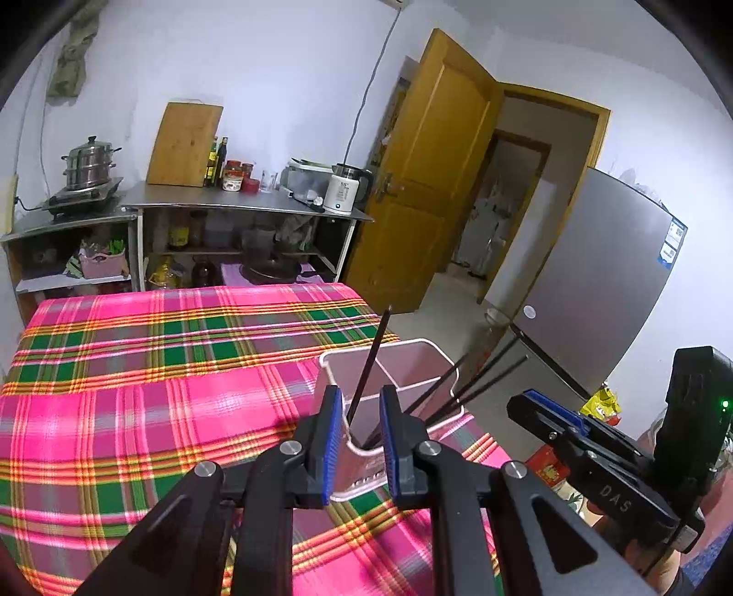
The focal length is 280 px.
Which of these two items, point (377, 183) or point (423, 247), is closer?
point (377, 183)

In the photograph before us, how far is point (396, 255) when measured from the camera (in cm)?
179.1

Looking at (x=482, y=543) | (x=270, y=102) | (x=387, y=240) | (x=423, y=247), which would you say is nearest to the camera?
(x=482, y=543)

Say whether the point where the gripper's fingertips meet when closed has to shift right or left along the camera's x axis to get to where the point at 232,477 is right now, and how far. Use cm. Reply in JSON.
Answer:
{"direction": "left", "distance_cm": 3.8}

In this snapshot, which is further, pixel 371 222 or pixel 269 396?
pixel 371 222

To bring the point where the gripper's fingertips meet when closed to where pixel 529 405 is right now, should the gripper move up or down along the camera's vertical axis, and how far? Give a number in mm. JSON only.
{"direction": "down", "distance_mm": 19}

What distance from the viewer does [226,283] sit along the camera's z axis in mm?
1242

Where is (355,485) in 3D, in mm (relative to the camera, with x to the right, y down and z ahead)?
(-9, 176, 266)

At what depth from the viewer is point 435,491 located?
0.064 metres

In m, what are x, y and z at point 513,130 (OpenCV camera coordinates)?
(1.687, -2.129, 2.289)

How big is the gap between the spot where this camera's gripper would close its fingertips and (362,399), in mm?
123

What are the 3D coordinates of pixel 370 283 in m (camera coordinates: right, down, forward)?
(0.049, -0.244, 1.821)

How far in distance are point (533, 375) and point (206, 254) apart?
1.706m

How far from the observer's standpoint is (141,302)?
409mm

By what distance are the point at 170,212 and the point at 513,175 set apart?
3573mm

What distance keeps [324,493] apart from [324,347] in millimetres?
420

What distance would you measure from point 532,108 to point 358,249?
2736 mm

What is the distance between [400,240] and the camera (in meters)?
1.731

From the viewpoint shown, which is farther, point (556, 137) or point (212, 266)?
point (556, 137)

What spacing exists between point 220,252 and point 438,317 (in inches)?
70.55

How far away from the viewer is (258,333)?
45.8 centimetres

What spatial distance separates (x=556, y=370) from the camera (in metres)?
0.932

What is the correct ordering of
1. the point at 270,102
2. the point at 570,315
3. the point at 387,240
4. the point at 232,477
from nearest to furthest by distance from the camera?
the point at 232,477 < the point at 570,315 < the point at 270,102 < the point at 387,240

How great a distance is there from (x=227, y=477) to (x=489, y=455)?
42.6cm

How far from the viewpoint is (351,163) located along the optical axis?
5.245ft

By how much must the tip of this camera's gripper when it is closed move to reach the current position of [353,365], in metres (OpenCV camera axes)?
(-0.010, 0.011, 0.159)

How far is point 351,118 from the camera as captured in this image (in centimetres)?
139.0
